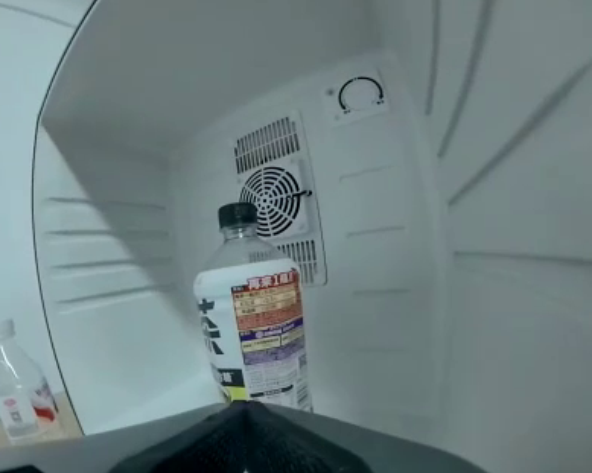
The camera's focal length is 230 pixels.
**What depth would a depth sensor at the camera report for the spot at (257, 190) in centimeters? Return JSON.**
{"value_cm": 28.0}

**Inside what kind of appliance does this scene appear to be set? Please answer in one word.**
Refrigerator

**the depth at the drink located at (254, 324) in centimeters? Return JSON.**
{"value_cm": 13.4}

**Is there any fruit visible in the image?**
No, there is no fruit visible.

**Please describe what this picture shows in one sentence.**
A labelled plastic bottle with a dark cap stands in front of the gripper inside an otherwise empty white refrigerator compartment, while another clear bottle is partly visible outside at the left.

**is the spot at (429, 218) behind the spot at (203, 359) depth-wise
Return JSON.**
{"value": false}

